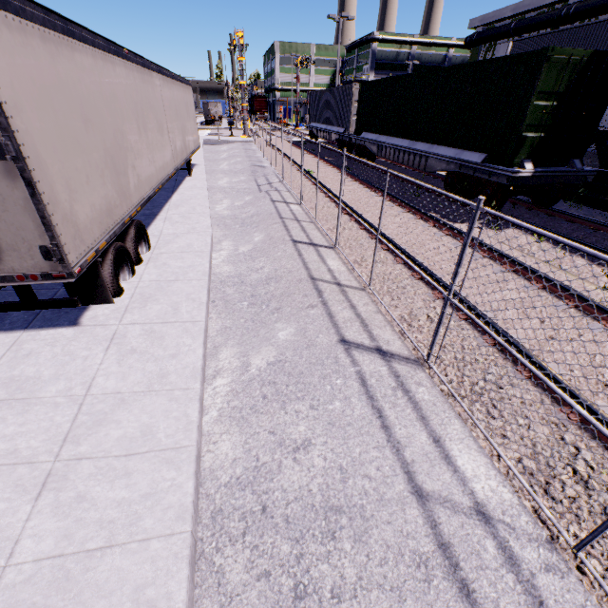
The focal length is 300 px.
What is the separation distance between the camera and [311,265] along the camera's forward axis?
670 cm

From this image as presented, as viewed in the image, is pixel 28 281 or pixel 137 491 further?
pixel 28 281

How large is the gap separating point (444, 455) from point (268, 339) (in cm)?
270

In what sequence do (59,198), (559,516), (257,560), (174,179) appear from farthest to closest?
(174,179)
(59,198)
(559,516)
(257,560)

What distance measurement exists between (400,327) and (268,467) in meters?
2.81

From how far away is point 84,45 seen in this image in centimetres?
456

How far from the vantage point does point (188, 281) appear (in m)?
5.65

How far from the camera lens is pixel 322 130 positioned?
25.2 metres

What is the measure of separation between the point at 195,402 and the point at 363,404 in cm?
191

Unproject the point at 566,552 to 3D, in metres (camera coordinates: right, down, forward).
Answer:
(2.04, 1.92, 2.36)

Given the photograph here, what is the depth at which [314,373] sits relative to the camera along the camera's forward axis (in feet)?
13.0

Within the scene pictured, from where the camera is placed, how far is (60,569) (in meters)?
2.12

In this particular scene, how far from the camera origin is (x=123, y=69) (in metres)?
6.11

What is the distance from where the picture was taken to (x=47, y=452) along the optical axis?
2832mm

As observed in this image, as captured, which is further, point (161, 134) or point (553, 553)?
point (161, 134)

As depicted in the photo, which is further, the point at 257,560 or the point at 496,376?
the point at 496,376

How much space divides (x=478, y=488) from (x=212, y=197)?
13.0m

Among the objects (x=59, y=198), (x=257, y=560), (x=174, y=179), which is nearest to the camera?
(x=257, y=560)

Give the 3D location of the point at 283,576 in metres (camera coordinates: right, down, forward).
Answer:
(-0.15, 2.04, 2.27)

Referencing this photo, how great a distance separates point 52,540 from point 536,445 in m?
4.28

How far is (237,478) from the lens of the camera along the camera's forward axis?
9.73 feet

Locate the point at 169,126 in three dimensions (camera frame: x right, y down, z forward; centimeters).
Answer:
(-426, -562, 964)

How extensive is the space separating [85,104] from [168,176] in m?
4.61
